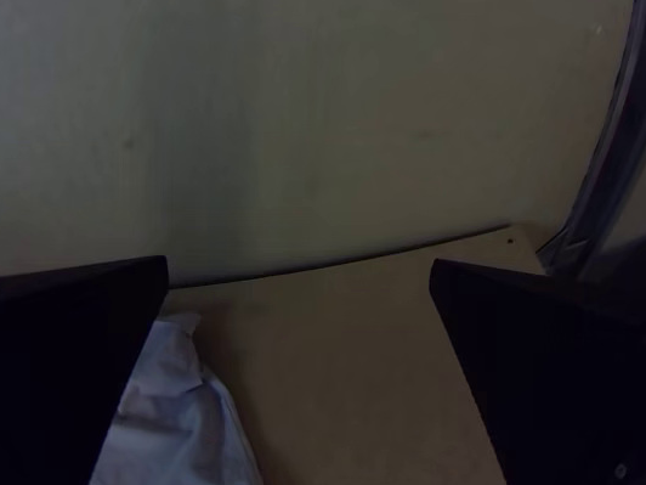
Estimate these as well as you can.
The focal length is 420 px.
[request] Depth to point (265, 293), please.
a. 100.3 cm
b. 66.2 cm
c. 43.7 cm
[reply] c.
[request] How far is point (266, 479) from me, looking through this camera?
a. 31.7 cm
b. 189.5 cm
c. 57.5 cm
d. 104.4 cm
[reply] a.
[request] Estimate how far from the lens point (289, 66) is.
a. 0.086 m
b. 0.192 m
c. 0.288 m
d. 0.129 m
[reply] c.
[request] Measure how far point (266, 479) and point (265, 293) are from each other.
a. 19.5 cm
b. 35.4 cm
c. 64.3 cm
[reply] a.
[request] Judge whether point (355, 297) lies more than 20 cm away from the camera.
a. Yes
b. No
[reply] a.
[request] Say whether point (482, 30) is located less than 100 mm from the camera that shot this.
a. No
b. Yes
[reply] a.
